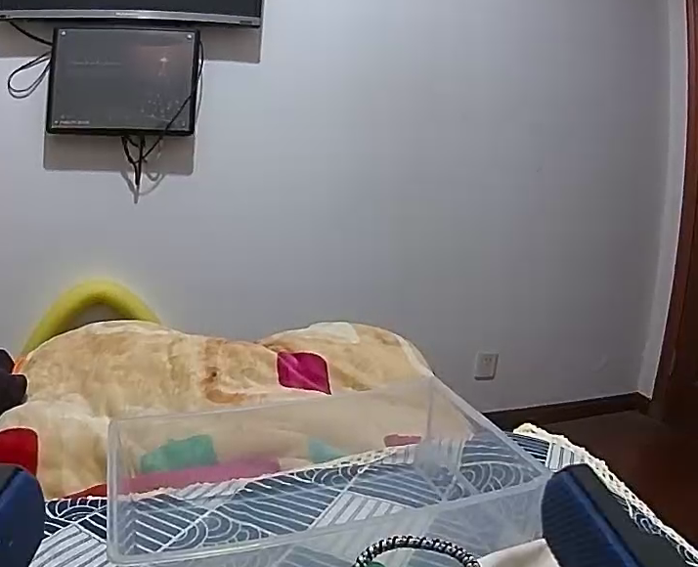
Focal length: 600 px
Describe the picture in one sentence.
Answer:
A clear plastic container sits on a blue and white patterned cloth in front of a fluffy tan blanket with colored patches, with a plain wall behind that has dark panels and hanging cables at the upper left.
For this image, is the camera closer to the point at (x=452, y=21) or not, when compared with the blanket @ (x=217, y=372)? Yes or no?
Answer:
no
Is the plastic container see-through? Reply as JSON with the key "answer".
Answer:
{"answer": "yes"}
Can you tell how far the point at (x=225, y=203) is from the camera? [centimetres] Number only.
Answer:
166
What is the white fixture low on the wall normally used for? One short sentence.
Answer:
It is a power outlet, used for plugging in electrical devices.
